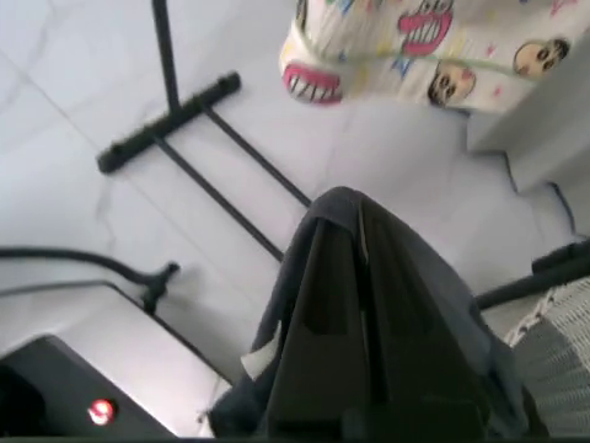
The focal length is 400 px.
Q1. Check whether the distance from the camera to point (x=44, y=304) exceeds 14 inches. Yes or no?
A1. Yes

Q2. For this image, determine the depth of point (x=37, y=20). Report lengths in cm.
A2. Approximately 100.5 centimetres

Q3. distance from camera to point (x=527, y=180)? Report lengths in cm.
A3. Approximately 104.9 centimetres

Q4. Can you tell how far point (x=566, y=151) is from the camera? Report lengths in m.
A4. Approximately 0.938 metres

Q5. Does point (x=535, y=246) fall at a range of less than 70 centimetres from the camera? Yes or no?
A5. No

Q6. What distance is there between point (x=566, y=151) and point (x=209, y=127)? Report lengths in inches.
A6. Approximately 34.7 inches

